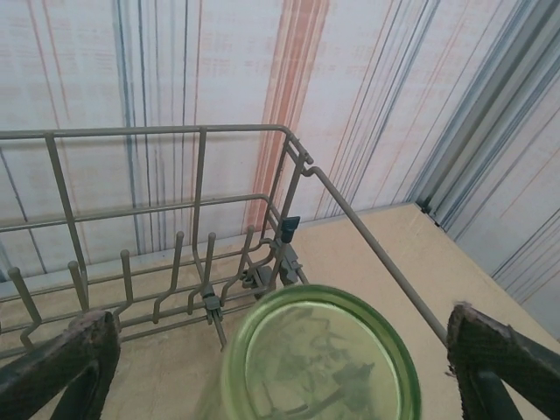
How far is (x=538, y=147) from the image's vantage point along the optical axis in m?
0.41

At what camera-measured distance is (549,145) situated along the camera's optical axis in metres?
0.40

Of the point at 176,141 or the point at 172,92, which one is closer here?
the point at 172,92

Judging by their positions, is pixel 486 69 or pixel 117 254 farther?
pixel 486 69

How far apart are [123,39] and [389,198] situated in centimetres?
40.4

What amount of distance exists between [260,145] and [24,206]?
0.692 ft

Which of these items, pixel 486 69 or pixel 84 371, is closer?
pixel 84 371

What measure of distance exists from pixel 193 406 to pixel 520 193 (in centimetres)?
45.1

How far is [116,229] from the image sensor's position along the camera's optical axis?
1.073ft

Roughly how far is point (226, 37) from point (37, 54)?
127 mm

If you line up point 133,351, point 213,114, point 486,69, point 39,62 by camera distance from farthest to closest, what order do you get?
1. point 486,69
2. point 213,114
3. point 133,351
4. point 39,62

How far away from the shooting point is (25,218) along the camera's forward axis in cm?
28.3

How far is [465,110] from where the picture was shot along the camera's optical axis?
44.5 centimetres

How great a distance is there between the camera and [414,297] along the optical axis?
158 millimetres

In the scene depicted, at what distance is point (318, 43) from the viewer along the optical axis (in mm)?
296

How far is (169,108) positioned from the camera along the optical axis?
0.28 m

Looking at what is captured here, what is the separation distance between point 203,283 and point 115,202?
114mm

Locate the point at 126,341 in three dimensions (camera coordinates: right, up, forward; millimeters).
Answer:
(-121, -108, 274)

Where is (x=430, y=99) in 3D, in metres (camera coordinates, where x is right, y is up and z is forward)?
(0.185, 0.130, 0.407)

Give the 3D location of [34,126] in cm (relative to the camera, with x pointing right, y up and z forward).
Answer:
(-17.4, 5.8, 24.3)

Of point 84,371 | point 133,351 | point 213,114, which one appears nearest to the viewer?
point 84,371

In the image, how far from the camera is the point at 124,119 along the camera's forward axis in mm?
268

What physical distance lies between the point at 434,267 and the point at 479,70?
0.24 m
